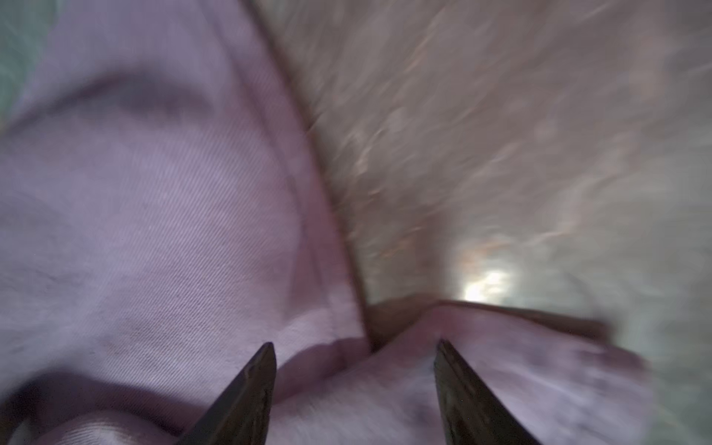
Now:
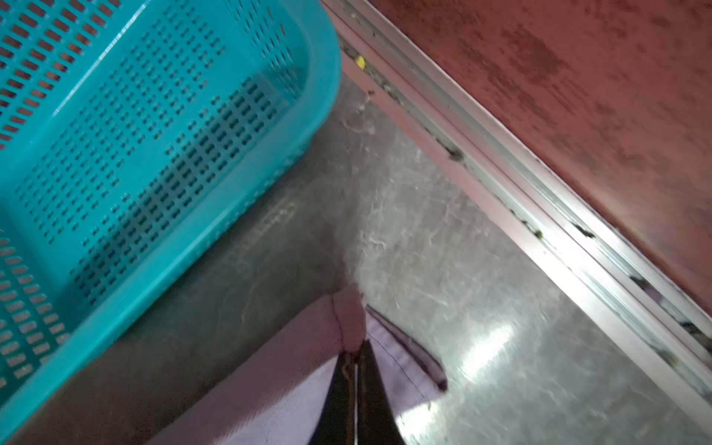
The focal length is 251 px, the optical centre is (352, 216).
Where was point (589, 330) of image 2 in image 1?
out of view
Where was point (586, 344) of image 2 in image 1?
out of view
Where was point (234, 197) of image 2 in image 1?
moved
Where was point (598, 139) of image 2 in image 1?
out of view
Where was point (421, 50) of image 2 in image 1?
out of view
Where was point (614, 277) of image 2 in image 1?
out of view
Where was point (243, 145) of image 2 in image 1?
out of view
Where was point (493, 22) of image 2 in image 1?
out of view
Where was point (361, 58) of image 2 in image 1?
out of view
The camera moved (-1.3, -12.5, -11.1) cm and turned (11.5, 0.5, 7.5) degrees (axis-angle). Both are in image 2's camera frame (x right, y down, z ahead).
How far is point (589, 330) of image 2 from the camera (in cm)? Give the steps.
In image 1: out of view, so can't triangulate
Estimated depth ≈ 18.5 cm
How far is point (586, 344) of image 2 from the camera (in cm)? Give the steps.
In image 1: out of view, so can't triangulate
Estimated depth ≈ 18.5 cm
